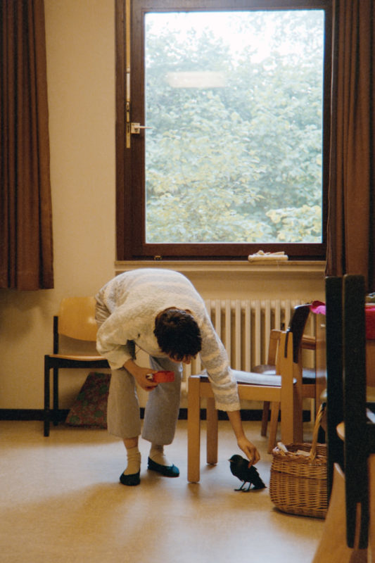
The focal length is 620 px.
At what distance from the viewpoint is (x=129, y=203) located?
363 cm

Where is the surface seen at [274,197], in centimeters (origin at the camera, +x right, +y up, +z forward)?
(50, 49, 361)

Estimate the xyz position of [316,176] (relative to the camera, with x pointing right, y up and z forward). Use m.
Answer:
(0.74, 0.60, 3.57)

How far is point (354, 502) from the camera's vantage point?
113cm

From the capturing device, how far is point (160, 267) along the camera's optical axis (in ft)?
11.7

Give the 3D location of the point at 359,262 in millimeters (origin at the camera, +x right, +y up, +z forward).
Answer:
(911, 99, 3270)

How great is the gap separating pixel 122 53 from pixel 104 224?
98cm

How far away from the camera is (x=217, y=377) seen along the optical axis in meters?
2.31

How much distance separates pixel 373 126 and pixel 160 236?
1.33 metres

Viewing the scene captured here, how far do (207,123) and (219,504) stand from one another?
221 cm

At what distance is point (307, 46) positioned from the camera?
11.6 ft

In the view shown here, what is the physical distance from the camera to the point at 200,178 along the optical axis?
3627 mm

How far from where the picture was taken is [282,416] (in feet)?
7.95

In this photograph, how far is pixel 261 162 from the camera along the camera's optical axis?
3596 mm

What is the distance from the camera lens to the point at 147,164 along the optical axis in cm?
364

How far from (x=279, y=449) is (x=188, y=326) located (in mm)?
579

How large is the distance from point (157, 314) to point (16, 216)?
5.33ft

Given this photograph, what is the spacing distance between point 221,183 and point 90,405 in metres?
1.48
